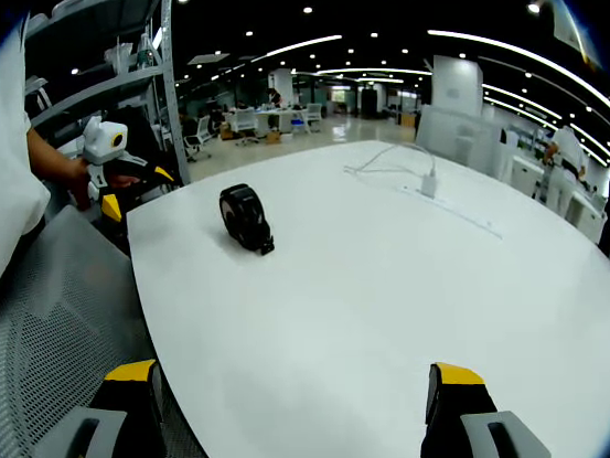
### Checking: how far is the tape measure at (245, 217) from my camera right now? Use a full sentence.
Relative to the camera, the tape measure at (245, 217) sits at a depth of 31 centimetres.

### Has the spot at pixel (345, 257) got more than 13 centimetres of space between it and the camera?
yep

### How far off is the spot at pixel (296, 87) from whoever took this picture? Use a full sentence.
The depth of the spot at pixel (296, 87) is 524 centimetres.

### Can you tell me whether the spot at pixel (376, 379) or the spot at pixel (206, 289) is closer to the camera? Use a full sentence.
The spot at pixel (376, 379) and the spot at pixel (206, 289) differ in depth, and the closer of them is the spot at pixel (376, 379).

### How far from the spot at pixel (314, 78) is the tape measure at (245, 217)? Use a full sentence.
In the real scene, the tape measure at (245, 217) and the spot at pixel (314, 78) are separated by 620 centimetres, point to point.

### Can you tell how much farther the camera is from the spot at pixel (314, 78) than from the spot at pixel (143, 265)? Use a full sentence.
Seen from the camera, the spot at pixel (314, 78) lies further off than the spot at pixel (143, 265) by about 484 centimetres.

